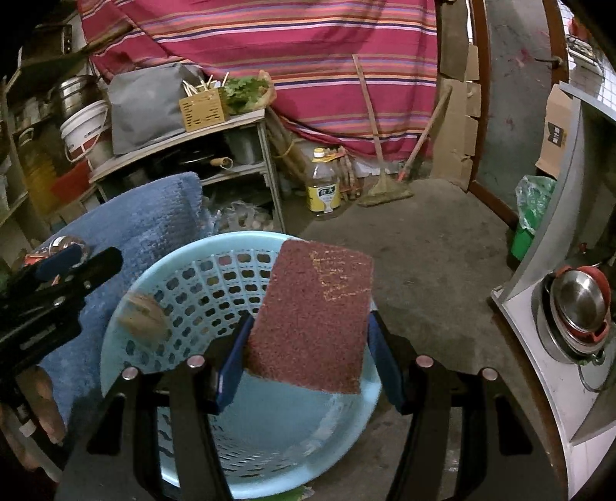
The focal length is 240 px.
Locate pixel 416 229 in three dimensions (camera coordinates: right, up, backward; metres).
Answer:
(0.500, 0.113, -1.022)

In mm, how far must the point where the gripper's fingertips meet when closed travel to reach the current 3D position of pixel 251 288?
184

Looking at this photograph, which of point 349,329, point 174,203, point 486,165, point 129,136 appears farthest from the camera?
point 486,165

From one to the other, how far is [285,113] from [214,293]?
1.047 m

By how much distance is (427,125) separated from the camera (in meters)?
1.121

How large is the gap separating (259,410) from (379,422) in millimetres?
368

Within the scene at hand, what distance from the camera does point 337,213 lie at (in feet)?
3.770

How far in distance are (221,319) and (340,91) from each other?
1171 mm

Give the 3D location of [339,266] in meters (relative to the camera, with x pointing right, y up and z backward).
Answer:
(0.017, -0.007, -0.132)

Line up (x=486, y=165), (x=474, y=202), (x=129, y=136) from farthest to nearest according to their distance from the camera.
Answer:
(x=474, y=202)
(x=486, y=165)
(x=129, y=136)

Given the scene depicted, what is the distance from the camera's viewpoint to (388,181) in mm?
1186

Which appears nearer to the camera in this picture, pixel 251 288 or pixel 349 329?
pixel 349 329

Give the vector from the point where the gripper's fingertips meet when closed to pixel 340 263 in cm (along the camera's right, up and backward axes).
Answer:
(1.7, 3.1, -0.4)

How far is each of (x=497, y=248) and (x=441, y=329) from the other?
576 millimetres

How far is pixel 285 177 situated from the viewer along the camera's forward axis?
1.142 m

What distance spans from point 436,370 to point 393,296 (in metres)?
0.763

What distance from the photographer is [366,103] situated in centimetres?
102.5

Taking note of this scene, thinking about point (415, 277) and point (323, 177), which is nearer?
point (415, 277)

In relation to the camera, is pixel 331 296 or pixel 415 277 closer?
pixel 331 296

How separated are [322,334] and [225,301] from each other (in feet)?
0.730

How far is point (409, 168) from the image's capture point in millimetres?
1246

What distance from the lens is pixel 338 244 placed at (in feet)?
3.264

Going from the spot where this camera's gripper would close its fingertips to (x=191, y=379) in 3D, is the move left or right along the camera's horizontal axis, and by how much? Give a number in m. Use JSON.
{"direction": "left", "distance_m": 0.039}

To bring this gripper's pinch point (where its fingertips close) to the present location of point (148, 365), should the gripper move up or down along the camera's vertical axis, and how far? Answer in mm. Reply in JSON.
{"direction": "down", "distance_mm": 85}

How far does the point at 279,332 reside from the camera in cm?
10.7

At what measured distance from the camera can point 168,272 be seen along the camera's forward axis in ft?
0.746

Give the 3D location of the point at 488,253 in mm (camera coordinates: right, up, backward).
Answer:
(818, 2, -854)
